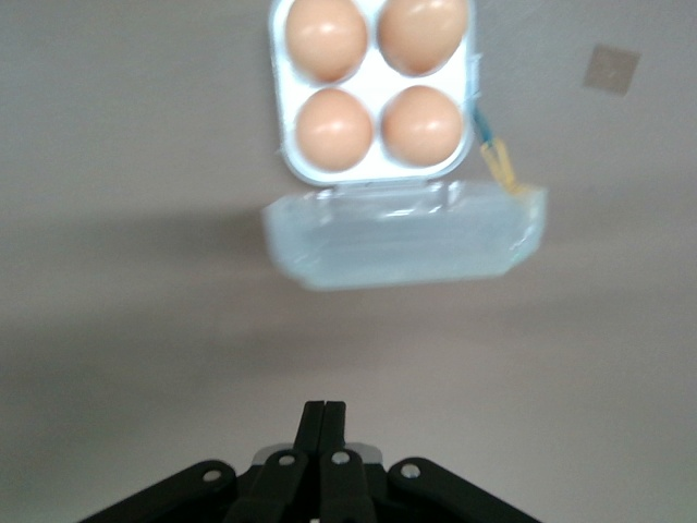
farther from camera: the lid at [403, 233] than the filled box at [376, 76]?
yes
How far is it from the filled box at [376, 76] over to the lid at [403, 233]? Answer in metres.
0.096 metres
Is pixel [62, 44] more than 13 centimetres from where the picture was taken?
yes
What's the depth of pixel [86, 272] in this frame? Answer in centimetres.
27.3 centimetres
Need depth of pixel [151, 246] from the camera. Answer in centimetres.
27.0 centimetres
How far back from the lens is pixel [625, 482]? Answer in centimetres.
35.2 centimetres
